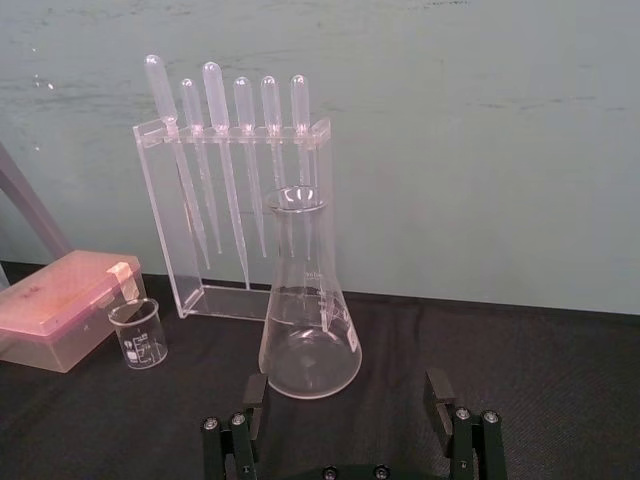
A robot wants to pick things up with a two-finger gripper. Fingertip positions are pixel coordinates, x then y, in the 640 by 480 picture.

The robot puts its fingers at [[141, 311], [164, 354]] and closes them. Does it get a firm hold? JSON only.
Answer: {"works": true}

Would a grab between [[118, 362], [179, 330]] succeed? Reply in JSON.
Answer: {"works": true}

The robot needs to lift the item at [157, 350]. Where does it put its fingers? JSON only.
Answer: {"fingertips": [[94, 349], [186, 322]]}

